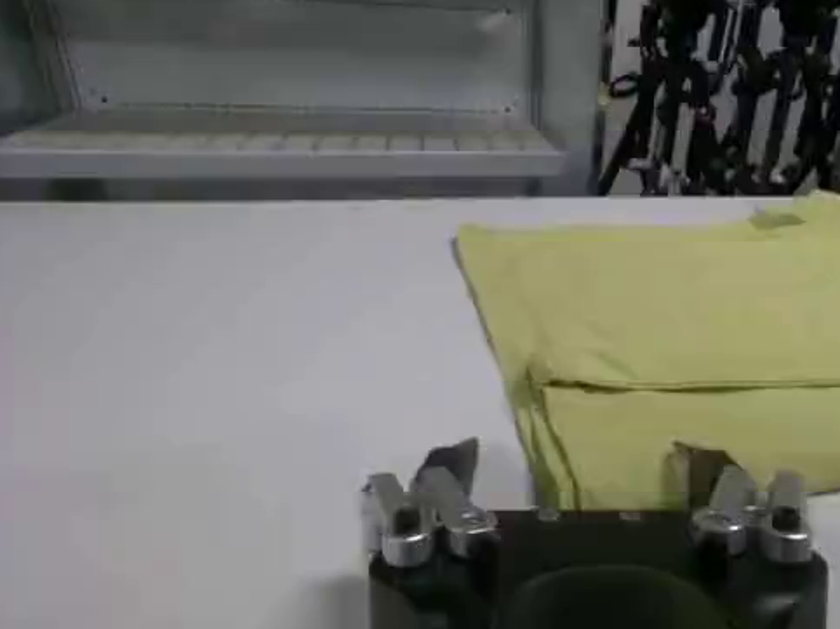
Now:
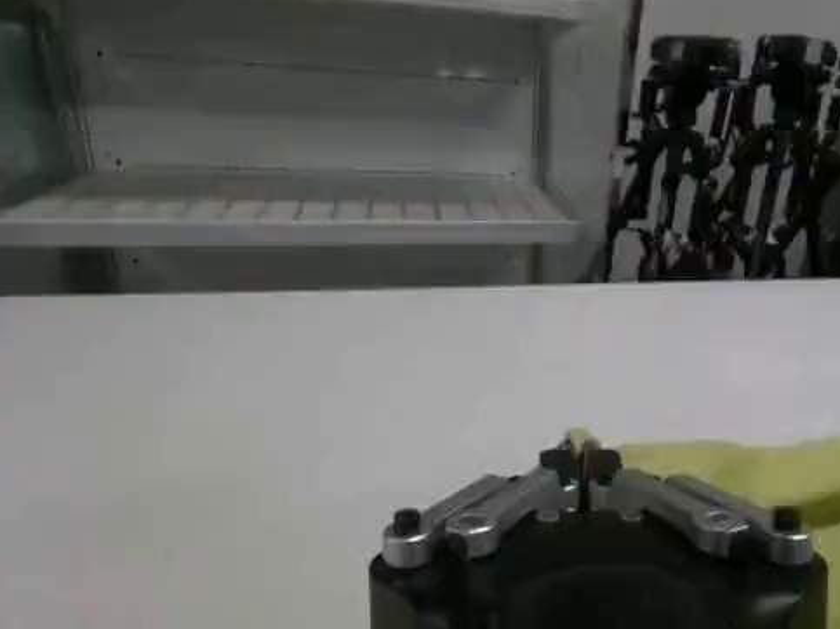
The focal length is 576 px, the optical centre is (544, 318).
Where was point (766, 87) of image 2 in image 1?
[774, 11]
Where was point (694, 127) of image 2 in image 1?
[695, 54]
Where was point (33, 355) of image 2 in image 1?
out of view
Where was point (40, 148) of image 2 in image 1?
[26, 83]
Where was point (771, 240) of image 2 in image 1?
[778, 178]
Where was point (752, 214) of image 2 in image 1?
[758, 150]
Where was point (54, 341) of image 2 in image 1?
out of view
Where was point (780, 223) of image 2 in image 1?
[788, 161]
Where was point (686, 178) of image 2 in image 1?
[683, 107]
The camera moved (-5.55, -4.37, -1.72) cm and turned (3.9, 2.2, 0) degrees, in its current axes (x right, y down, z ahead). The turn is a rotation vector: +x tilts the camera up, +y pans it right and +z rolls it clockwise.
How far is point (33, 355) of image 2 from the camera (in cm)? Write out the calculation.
In image 1: out of view, so can't triangulate
Estimated depth ≈ 38.3 cm
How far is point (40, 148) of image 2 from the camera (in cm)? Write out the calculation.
In image 1: (26, 83)
Lens distortion: small
With the camera's turn undone = (26, 83) rotated by (-3.9, -2.2, 0) degrees = (-1, 120)
Parallax in x = -1 − 40 = -41 px
Pixels from centre = -1 − 544 = -545 px
Depth = (focal length × move right − pixels from centre × move ahead) ÷ parallax = (576 × (-5.55) − (-545) × (-1.72)) ÷ (-41) = (-3196.8 − 937.4) ÷ (-41) = -4134.2 ÷ (-41) = 100.8 cm
